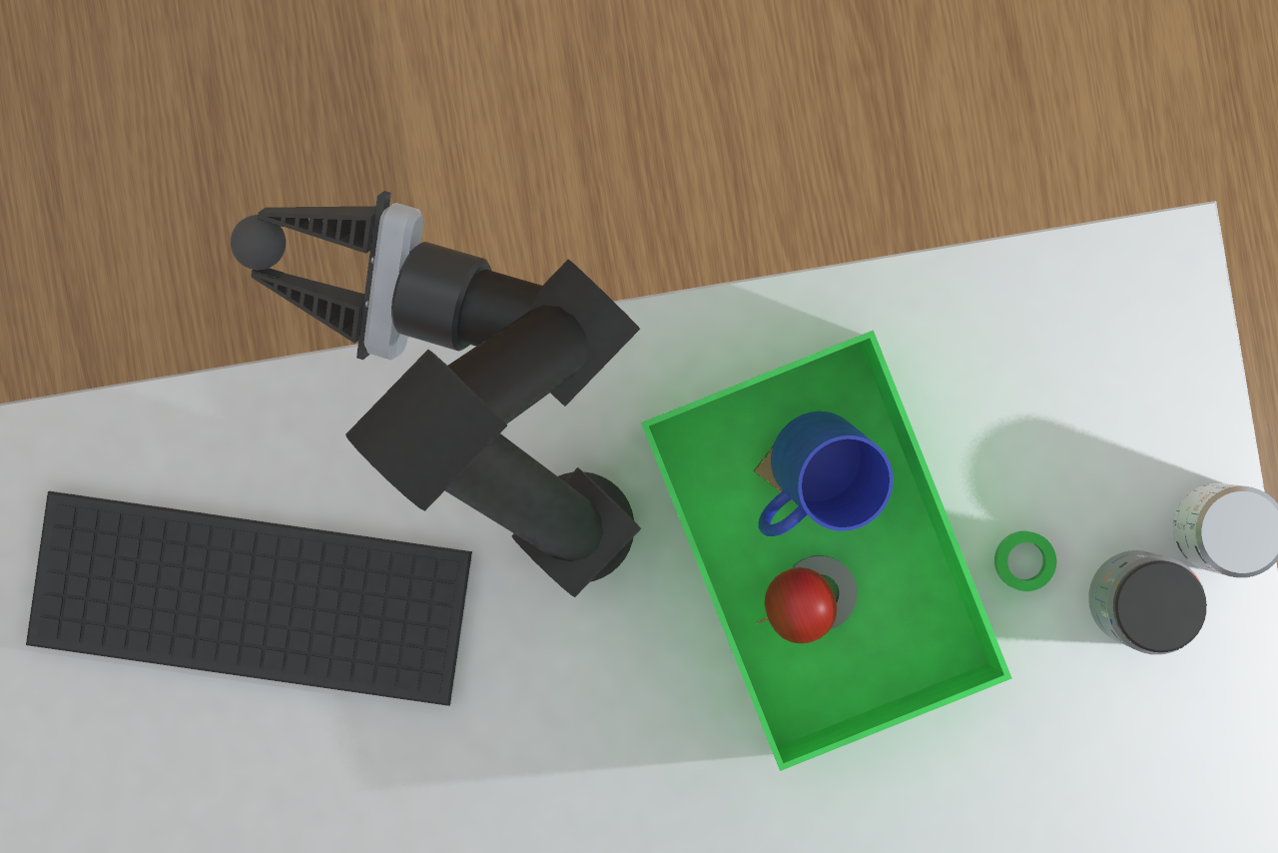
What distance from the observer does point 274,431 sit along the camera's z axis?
98.61 inches

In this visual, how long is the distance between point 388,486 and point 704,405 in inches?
10.78

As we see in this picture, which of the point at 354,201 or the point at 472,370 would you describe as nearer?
the point at 472,370

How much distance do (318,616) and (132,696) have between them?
0.567 ft

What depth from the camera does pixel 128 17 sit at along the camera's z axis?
3392mm

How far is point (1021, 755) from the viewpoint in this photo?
98.63 inches

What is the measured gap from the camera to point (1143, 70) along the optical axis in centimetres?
339.2

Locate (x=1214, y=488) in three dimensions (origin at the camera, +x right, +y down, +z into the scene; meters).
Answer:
(0.470, 0.051, 2.434)

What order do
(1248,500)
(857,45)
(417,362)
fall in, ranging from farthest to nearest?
(857,45), (1248,500), (417,362)

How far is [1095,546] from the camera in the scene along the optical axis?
2505 millimetres

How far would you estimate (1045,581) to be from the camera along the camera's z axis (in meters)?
2.486

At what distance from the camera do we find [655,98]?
11.130 ft

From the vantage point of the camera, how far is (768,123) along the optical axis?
3.393 m

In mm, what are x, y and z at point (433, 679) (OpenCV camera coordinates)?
(-171, 211, 2488)

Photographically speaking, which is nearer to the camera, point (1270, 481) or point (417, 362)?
point (417, 362)

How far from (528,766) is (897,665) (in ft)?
1.052
